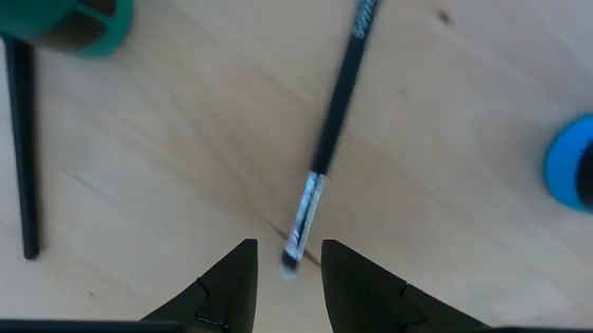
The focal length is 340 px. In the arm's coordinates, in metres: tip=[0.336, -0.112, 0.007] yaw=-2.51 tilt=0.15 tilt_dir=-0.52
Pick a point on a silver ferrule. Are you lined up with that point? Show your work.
Silver ferrule: at (294, 248)
Where the gripper would land: (287, 239)
Gap right in the image ≈ 0.003 m
Gap up in the image ≈ -0.003 m
Image right, in the arm's axes = (cos(yaw), sin(yaw)) = (cos(-2.51), sin(-2.51)) = (-0.807, -0.590)
Image up, in the arm's axes = (-sin(yaw), cos(yaw)) = (0.590, -0.807)
Move = gap right × image right + gap up × image up = 0.003 × (-0.807, -0.590) + (-0.003) × (0.590, -0.807) = (-0.004, 0.001) m
Goal = tip + move = (0.336, -0.112) + (-0.004, 0.001) = (0.332, -0.111) m
Distance to move = √((-0.004)² + 0.001²) = 0.004 m
Lined up (within 0.02 m)? 0.004 < 0.02, so yes
